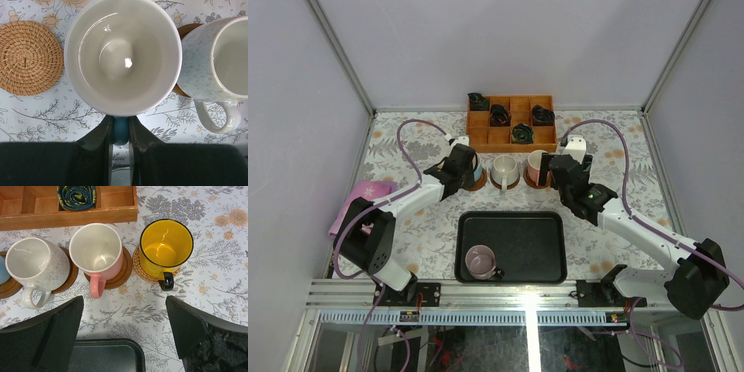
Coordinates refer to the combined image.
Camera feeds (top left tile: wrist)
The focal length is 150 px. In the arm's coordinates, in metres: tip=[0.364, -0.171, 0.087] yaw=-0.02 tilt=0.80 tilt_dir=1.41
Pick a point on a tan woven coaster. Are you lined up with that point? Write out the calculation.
Tan woven coaster: pixel (29, 58)
Spot straight below the gripper: (120, 113)
Offset right in the picture ≈ -0.113 m
Offset up in the picture ≈ 0.064 m
Picture right, in the arm's axes = (cos(yaw), sin(yaw)) = (cos(-0.02), sin(-0.02)) = (1.000, -0.020)
Picture up, in the arm's axes = (-sin(yaw), cos(yaw)) = (0.020, 1.000)
Move = offset right × picture right + offset up × picture up = -0.113 × (1.000, -0.020) + 0.064 × (0.020, 1.000) = (-0.112, 0.066) m
Goal = tip + move = (0.364, -0.171) + (-0.112, 0.066) = (0.252, -0.105) m
Distance to move = √((-0.112)² + 0.066²) = 0.130 m
Lined up (within 0.02 m)? 0.130 ≥ 0.02, so no
